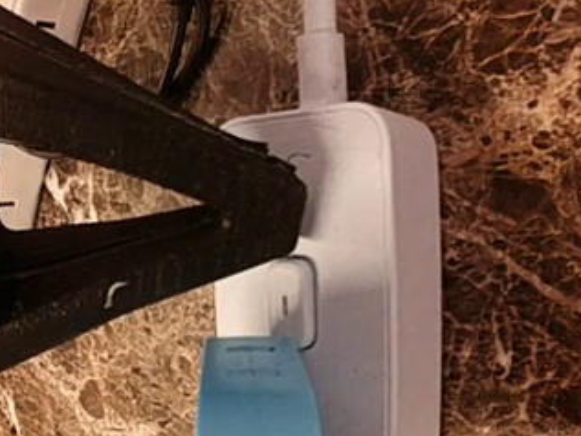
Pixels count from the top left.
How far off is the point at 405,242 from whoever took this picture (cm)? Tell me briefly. Approximately 11.3cm.
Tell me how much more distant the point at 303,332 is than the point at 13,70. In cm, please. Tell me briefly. 4.0cm behind.
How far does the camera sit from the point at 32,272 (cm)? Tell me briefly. 10.7cm, roughly.
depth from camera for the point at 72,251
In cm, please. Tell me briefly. Around 11.1cm.
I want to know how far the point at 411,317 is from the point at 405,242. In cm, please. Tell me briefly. About 1.4cm apart.
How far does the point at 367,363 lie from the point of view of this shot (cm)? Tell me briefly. Estimated at 11.3cm.
